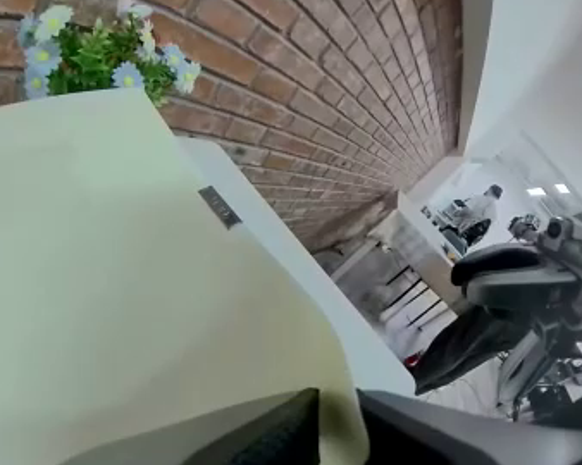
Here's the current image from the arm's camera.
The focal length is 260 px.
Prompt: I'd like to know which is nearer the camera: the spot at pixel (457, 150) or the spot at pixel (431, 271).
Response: The spot at pixel (431, 271)

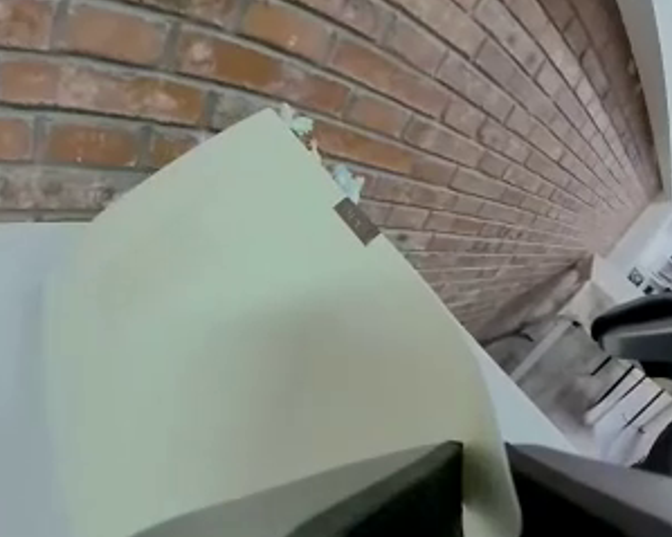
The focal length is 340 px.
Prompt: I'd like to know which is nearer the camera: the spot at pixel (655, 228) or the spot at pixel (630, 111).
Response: The spot at pixel (630, 111)

